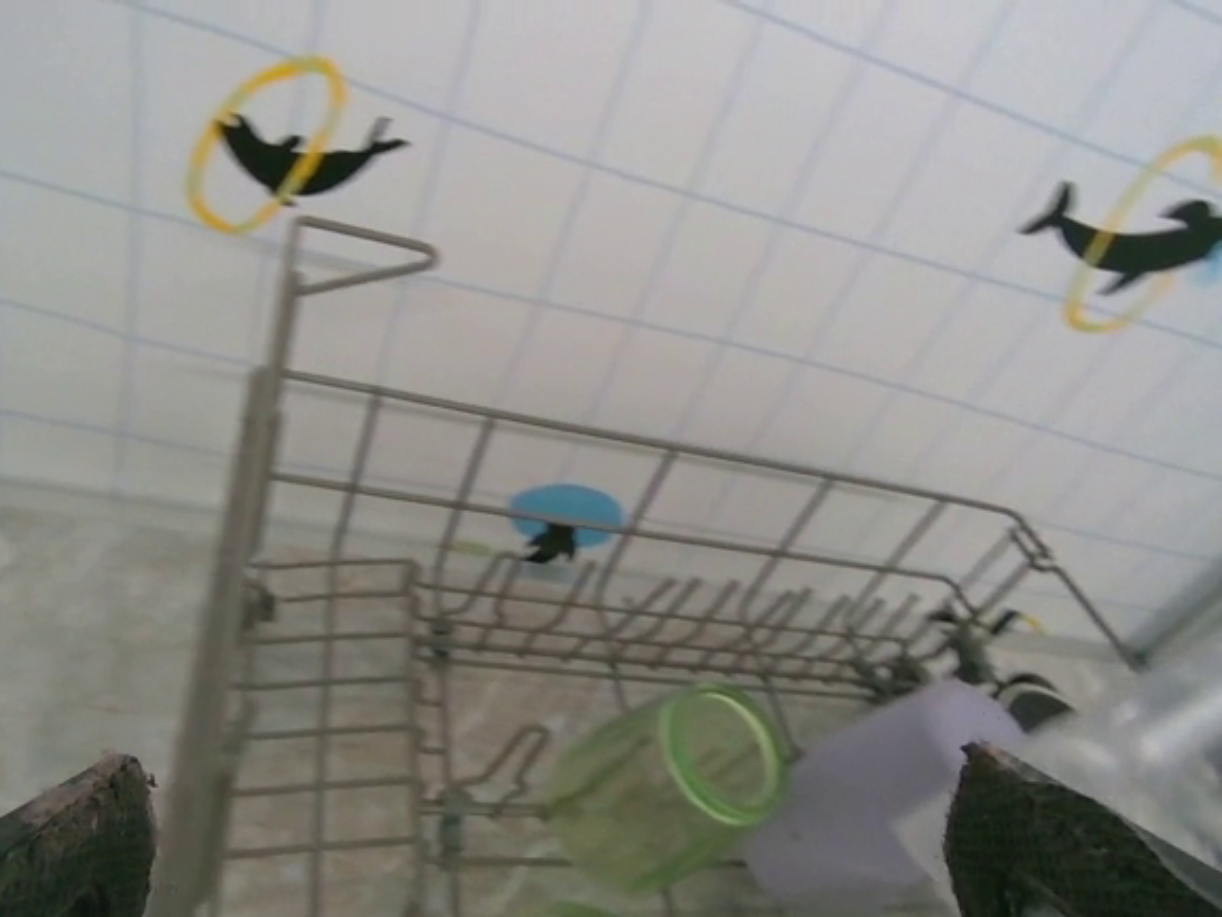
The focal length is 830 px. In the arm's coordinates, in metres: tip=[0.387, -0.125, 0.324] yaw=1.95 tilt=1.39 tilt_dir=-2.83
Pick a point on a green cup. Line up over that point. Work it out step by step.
Green cup: pixel (683, 786)
Spot straight below the gripper: below the image
Offset right in the image ≈ 0.123 m
Offset up in the image ≈ 0.144 m
Image right, in the arm's axes = (cos(yaw), sin(yaw)) = (cos(1.95), sin(1.95)) = (-0.370, 0.929)
Image up, in the arm's axes = (-sin(yaw), cos(yaw)) = (-0.929, -0.370)
Move = offset right * image right + offset up * image up = 0.123 * (-0.370, 0.929) + 0.144 * (-0.929, -0.370) = (-0.179, 0.061) m
Target = tip + move = (0.387, -0.125) + (-0.179, 0.061) = (0.208, -0.064) m
Distance to move = sqrt((-0.179)^2 + 0.061^2) = 0.189 m
Lined up before the move (within 0.02 m)? 0.189 >= 0.02, so no
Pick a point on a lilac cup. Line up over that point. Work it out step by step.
Lilac cup: pixel (873, 814)
Spot straight below the gripper: below the image
Offset right in the image ≈ 0.225 m
Offset up in the image ≈ 0.156 m
Image right, in the arm's axes = (cos(yaw), sin(yaw)) = (cos(1.95), sin(1.95)) = (-0.370, 0.929)
Image up, in the arm's axes = (-sin(yaw), cos(yaw)) = (-0.929, -0.370)
Move = offset right * image right + offset up * image up = 0.225 * (-0.370, 0.929) + 0.156 * (-0.929, -0.370) = (-0.228, 0.151) m
Target = tip + move = (0.387, -0.125) + (-0.228, 0.151) = (0.159, 0.026) m
Distance to move = sqrt((-0.228)^2 + 0.151^2) = 0.273 m
Lined up before the move (within 0.02 m)? 0.273 >= 0.02, so no
